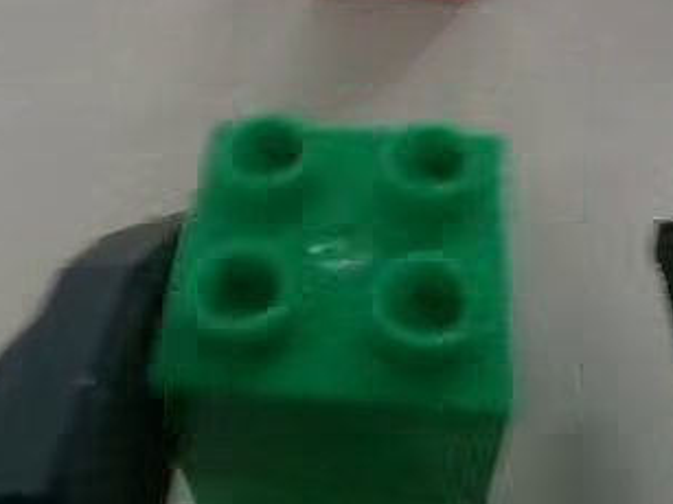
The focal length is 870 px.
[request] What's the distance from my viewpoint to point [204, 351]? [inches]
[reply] Approximately 3.0 inches.
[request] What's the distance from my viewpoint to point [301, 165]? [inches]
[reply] Depth: 3.3 inches.
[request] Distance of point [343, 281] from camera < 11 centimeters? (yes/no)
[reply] Yes
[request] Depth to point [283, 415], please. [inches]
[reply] About 3.0 inches.
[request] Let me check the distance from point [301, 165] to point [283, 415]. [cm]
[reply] roughly 2.4 centimeters
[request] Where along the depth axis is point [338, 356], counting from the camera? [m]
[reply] It's about 0.074 meters away.
